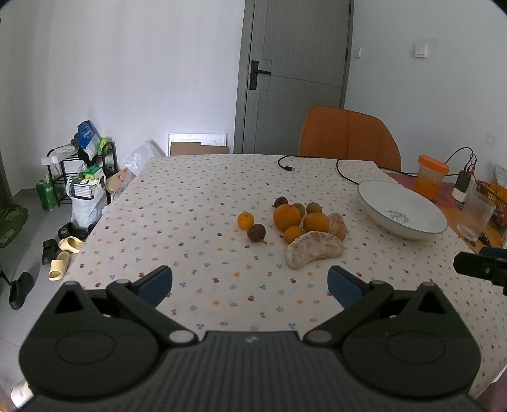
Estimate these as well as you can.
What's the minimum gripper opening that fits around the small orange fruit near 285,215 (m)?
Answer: 0.040
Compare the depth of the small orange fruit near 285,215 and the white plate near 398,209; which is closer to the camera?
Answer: small orange fruit
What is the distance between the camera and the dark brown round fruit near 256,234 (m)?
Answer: 0.319
